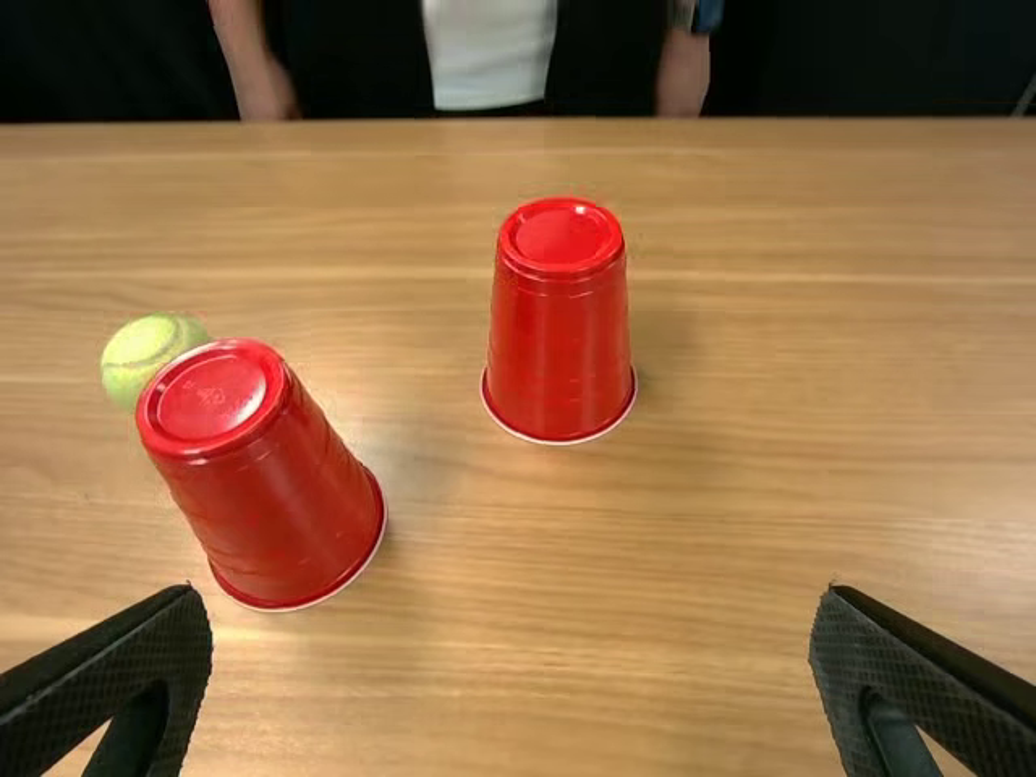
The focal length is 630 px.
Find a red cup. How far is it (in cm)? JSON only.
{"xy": [282, 505], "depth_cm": 27.0}
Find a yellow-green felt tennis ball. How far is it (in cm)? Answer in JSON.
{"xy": [156, 339], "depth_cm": 35.3}
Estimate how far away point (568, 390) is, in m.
0.34
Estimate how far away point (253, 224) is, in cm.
52.9
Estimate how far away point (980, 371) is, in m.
0.39
